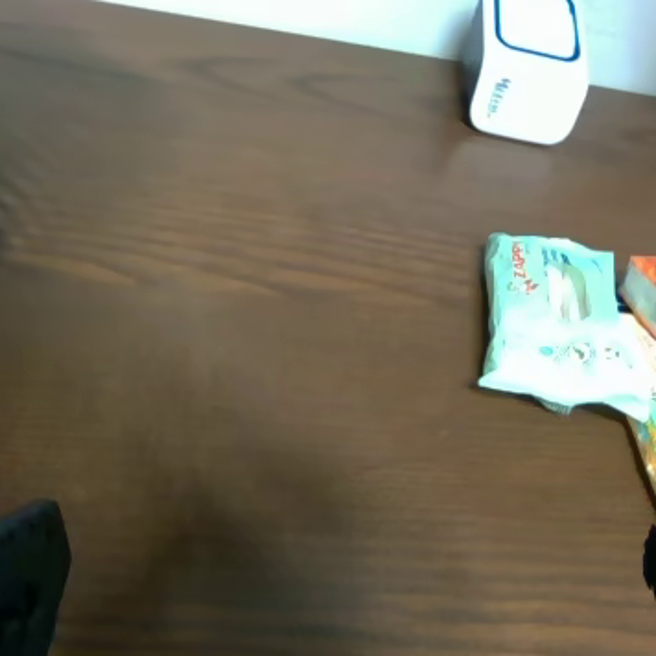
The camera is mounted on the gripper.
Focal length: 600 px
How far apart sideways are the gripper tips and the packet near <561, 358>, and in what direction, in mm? 102 millimeters right.
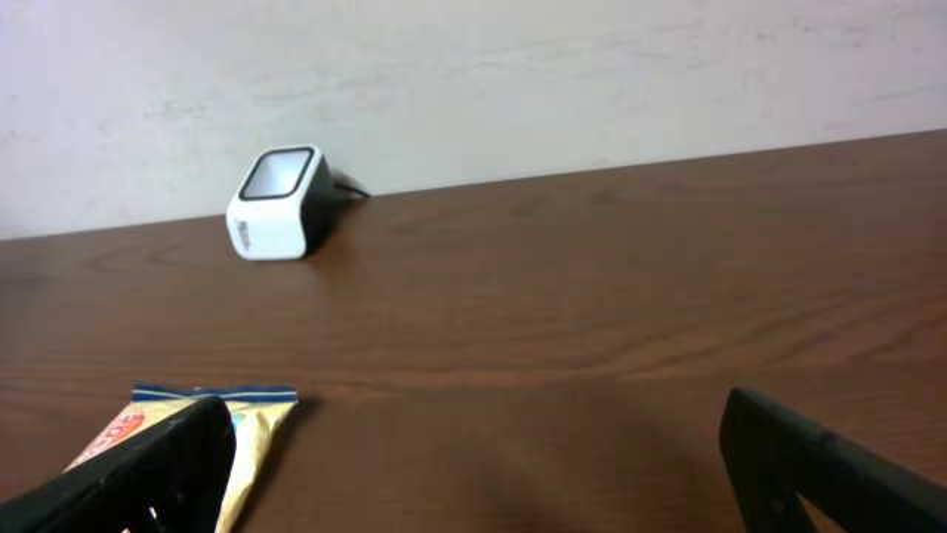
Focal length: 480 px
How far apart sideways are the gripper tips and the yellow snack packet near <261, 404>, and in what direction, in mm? 133 millimeters left.
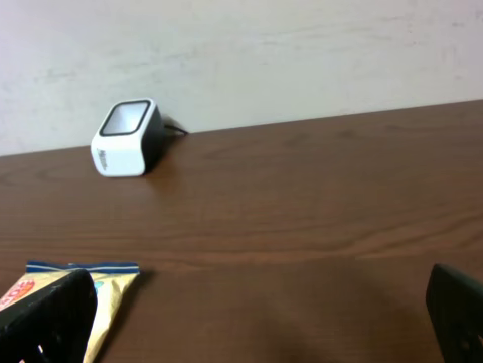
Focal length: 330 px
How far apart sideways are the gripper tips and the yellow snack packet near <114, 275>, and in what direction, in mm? 133 millimeters left.
